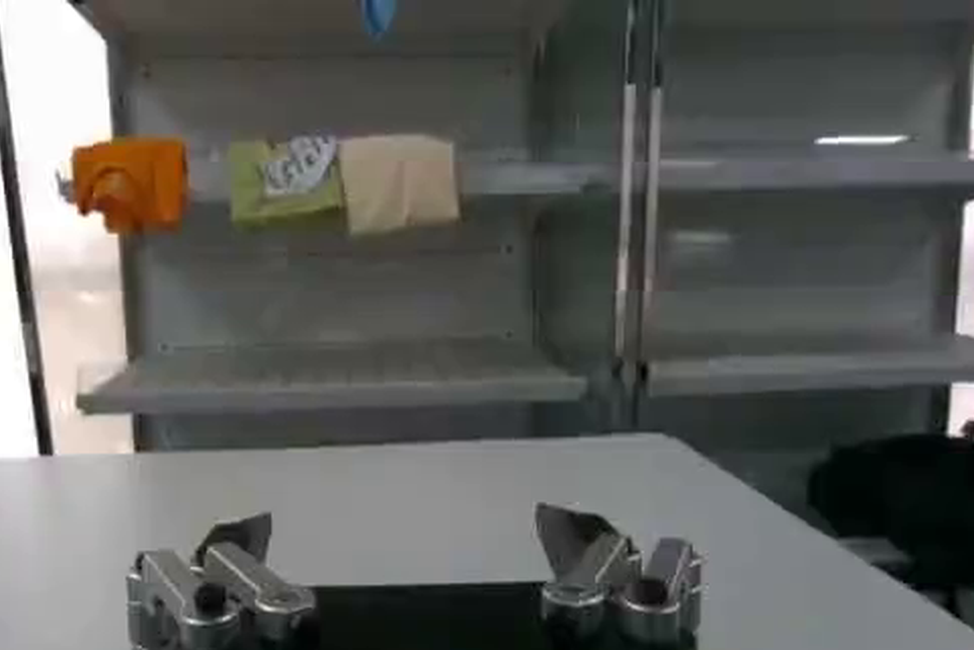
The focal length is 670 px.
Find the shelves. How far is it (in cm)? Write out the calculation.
Pixel: (347, 373)
Endpoints: (79, 385), (564, 368)
Apparent size = √((564 - 79)² + (385 - 368)²) = 485 px
Physical size ≈ 91.9 cm
Distance from the camera = focal length · physical size / apparent size = 670 · 91.9 / 485 = 127.0 cm
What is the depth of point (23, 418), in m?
1.79
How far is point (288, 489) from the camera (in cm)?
55.7
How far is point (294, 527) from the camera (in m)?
0.48
